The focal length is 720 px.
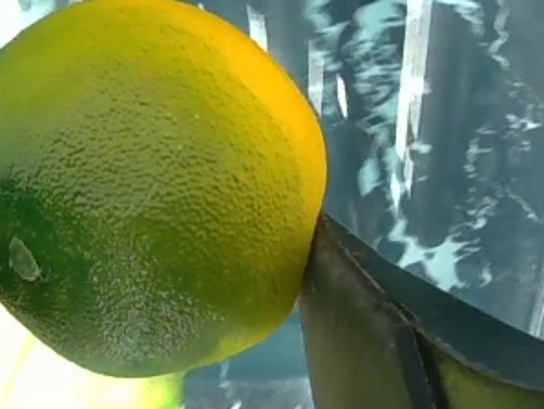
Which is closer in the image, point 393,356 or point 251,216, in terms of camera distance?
point 393,356

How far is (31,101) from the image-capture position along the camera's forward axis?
11.4cm

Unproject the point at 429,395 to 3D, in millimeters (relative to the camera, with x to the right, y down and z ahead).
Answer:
(17, 20, 83)

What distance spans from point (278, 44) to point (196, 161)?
0.16 m

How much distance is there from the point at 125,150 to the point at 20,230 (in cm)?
2.4

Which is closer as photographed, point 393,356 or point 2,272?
point 393,356

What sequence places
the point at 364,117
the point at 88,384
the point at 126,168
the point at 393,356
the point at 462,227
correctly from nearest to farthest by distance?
the point at 393,356
the point at 126,168
the point at 88,384
the point at 364,117
the point at 462,227

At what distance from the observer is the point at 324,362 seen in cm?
13.1

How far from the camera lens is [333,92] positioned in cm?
27.9

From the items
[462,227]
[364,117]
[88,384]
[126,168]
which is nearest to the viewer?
[126,168]

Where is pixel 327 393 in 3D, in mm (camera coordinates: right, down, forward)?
(9, 32, 129)

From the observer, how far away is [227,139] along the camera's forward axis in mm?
117

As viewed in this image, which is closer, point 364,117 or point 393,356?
point 393,356

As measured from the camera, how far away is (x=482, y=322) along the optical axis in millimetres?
96

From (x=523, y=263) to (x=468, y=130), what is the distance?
0.229 ft

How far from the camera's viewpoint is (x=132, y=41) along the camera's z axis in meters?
0.12

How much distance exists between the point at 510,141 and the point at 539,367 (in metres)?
0.23

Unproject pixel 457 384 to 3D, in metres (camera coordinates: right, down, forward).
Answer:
(0.018, 0.017, 0.076)

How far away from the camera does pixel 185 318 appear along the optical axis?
0.12 meters

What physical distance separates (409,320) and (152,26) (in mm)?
62

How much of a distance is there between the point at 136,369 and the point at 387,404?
0.05m

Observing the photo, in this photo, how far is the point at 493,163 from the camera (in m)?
0.30

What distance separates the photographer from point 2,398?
0.826 ft
